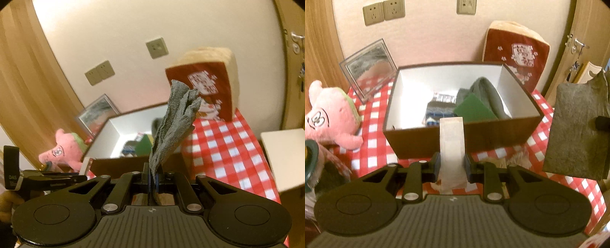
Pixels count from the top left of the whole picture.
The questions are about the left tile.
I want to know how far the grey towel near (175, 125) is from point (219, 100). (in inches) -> 15.4 in
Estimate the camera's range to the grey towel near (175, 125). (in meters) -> 0.101 m
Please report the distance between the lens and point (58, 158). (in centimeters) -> 50.8 cm
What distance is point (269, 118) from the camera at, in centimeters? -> 70.4 cm
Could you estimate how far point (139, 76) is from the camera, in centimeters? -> 68.5 cm
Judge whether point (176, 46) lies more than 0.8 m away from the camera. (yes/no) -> No
